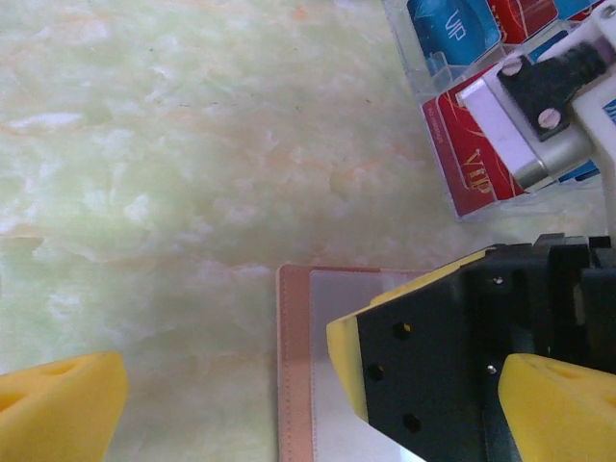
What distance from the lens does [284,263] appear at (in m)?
0.20

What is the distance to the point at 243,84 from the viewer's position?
0.23 m

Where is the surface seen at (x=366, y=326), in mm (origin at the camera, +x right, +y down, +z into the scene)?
(19, 31, 121)

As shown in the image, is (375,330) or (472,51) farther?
(472,51)

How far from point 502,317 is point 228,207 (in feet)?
0.46

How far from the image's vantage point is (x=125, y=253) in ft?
0.57

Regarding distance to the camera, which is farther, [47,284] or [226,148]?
[226,148]

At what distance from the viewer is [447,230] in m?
0.24

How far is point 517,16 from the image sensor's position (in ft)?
0.79

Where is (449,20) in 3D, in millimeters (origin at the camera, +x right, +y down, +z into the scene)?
(102, -151, 269)

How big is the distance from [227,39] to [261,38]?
0.074ft

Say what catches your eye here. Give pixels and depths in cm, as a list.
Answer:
- holder (295, 366): 18.3 cm

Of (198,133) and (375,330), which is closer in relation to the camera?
(375,330)

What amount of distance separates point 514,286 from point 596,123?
2.01 inches

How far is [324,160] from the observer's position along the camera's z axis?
22.9 centimetres

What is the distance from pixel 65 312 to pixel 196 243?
0.205 ft

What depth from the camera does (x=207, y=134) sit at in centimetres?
21.0

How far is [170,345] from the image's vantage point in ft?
0.55
